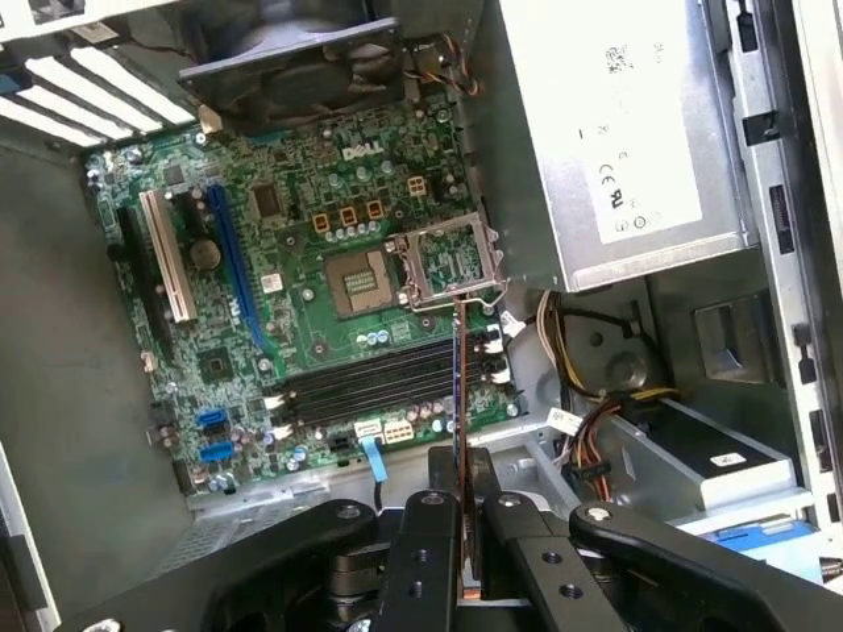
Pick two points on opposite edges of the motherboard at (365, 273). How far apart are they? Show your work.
Actual size ≈ 24.9 cm
Endpoints: (134, 328), (493, 243)
Apparent size = √((493 − 134)² + (328 − 243)²) = 369 px
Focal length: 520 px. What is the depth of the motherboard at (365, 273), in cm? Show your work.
Depth = focal length × actual size ÷ apparent size = 520 × 24.9 ÷ 369 = 35.1 cm
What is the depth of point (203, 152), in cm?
34.4
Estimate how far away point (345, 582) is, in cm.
10.4
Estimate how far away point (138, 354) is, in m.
0.356
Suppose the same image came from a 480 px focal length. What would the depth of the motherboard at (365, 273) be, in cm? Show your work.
Depth = focal length × actual size ÷ apparent size = 480 × 24.9 ÷ 369 = 32.4 cm
